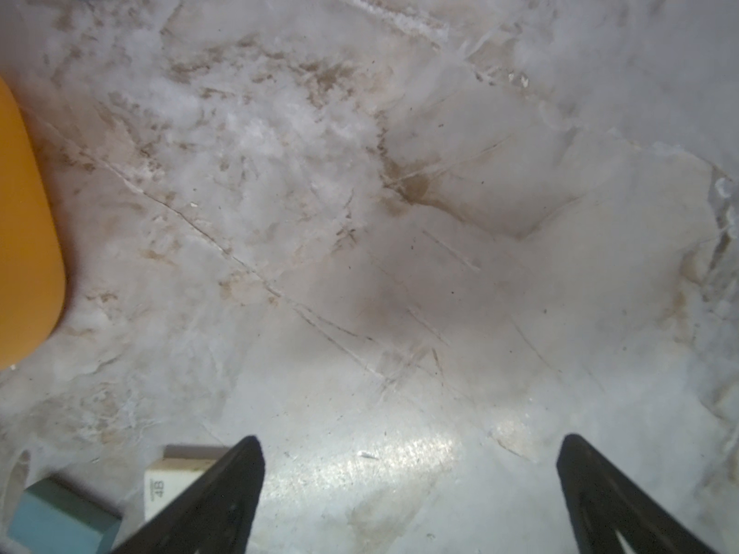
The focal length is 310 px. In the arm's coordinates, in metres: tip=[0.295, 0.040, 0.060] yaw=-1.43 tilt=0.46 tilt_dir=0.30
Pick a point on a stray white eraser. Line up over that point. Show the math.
Stray white eraser: pixel (171, 474)
Spot straight below the gripper: (423, 394)
Offset right in the image ≈ -0.113 m
Offset up in the image ≈ -0.033 m
Image right, in the arm's axes = (cos(yaw), sin(yaw)) = (cos(-1.43), sin(-1.43)) = (0.140, -0.990)
Image up, in the arm's axes = (-sin(yaw), cos(yaw)) = (0.990, 0.140)
Move = offset right × image right + offset up × image up = -0.113 × (0.140, -0.990) + (-0.033) × (0.990, 0.140) = (-0.048, 0.107) m
Target = tip + move = (0.295, 0.040) + (-0.048, 0.107) = (0.247, 0.147) m
Length of the move = √((-0.048)² + 0.107²) = 0.117 m
Lined up to begin with (within 0.02 m)? 0.117 ≥ 0.02, so no
